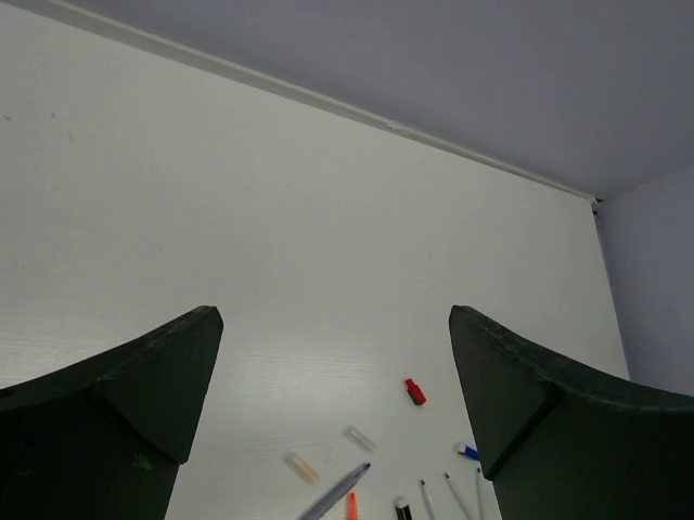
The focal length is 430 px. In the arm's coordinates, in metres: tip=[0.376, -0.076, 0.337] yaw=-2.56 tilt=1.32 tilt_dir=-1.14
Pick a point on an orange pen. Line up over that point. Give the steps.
Orange pen: pixel (352, 503)
Going straight down, the gripper lands at: (186, 393)
Offset right in the image ≈ 0.190 m
Offset up in the image ≈ -0.108 m
Image right, in the arm's axes = (cos(yaw), sin(yaw)) = (cos(-2.56), sin(-2.56)) = (-0.836, -0.549)
Image up, in the arm's axes = (-sin(yaw), cos(yaw)) = (0.549, -0.836)
Move = offset right * image right + offset up * image up = 0.190 * (-0.836, -0.549) + (-0.108) * (0.549, -0.836) = (-0.218, -0.014) m
New position = tip + move = (0.376, -0.076) + (-0.218, -0.014) = (0.158, -0.090) m
Length of the move = sqrt((-0.218)^2 + (-0.014)^2) = 0.218 m
Lined up already (within 0.02 m)? 0.218 >= 0.02, so no
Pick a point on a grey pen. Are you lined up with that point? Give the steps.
Grey pen: pixel (323, 504)
Going straight down, the gripper lands at: (186, 393)
Offset right in the image ≈ 0.155 m
Offset up in the image ≈ -0.107 m
Image right, in the arm's axes = (cos(yaw), sin(yaw)) = (cos(-2.56), sin(-2.56)) = (-0.836, -0.549)
Image up, in the arm's axes = (-sin(yaw), cos(yaw)) = (0.549, -0.836)
Move = offset right * image right + offset up * image up = 0.155 * (-0.836, -0.549) + (-0.107) * (0.549, -0.836) = (-0.188, 0.004) m
New position = tip + move = (0.376, -0.076) + (-0.188, 0.004) = (0.188, -0.072) m
Length of the move = sqrt((-0.188)^2 + 0.004^2) = 0.188 m
Lined up (within 0.02 m)? 0.188 >= 0.02, so no
